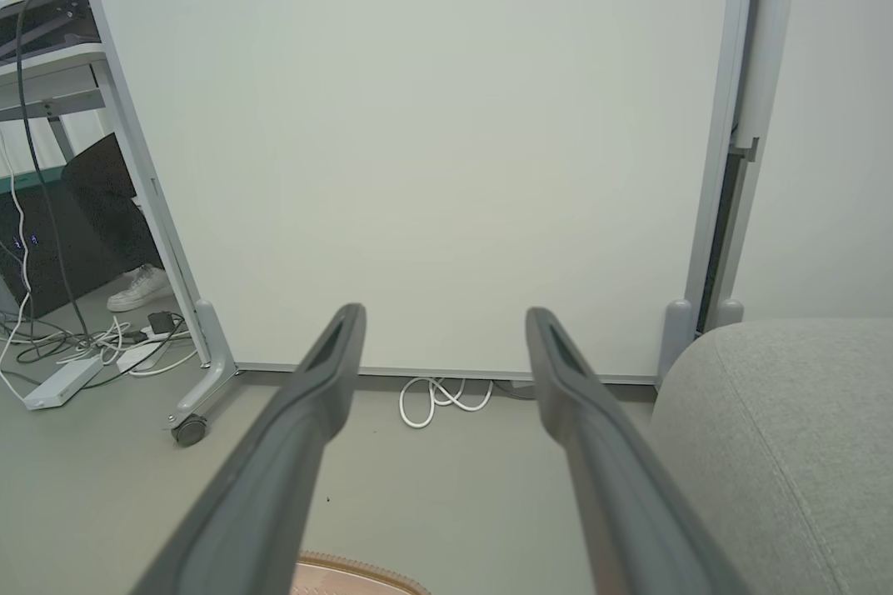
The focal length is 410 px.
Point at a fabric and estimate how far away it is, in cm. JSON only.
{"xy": [95, 176], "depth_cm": 135.6}
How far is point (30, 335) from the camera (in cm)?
134.8
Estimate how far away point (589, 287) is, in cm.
71.4
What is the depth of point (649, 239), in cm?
65.7
